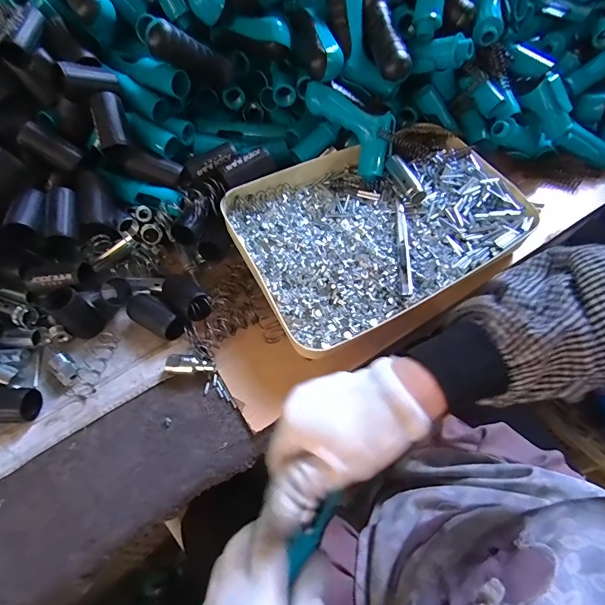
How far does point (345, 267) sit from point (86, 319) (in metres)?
0.294

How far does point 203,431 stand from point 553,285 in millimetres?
325

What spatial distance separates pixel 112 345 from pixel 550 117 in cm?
62.3

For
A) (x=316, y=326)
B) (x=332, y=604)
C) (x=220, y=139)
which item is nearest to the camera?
(x=316, y=326)

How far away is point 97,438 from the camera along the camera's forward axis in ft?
1.242

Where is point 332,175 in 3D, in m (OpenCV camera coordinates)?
(0.040, -0.169, 0.511)

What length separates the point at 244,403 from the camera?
385 millimetres

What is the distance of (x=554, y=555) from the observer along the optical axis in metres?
0.222

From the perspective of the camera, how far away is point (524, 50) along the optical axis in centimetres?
52.4

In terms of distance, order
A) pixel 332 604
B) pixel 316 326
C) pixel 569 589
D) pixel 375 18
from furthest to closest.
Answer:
1. pixel 375 18
2. pixel 332 604
3. pixel 316 326
4. pixel 569 589

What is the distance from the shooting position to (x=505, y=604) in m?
0.220

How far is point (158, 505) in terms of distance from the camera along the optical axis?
0.339m

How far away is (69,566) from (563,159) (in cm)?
73.6

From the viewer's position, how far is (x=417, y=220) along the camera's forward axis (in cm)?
44.6

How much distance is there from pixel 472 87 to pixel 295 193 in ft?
0.898

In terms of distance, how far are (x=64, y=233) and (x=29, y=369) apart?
16.0 centimetres

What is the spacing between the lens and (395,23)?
0.467 meters

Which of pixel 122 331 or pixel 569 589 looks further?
pixel 122 331

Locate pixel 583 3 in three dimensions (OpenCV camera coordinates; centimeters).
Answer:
(40.5, -43.0, 55.1)

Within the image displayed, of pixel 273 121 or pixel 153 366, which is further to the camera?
pixel 273 121

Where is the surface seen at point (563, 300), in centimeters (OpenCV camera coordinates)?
(17.2, -0.1, 25.3)

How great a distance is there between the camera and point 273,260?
0.410 m

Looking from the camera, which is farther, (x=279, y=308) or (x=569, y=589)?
(x=279, y=308)
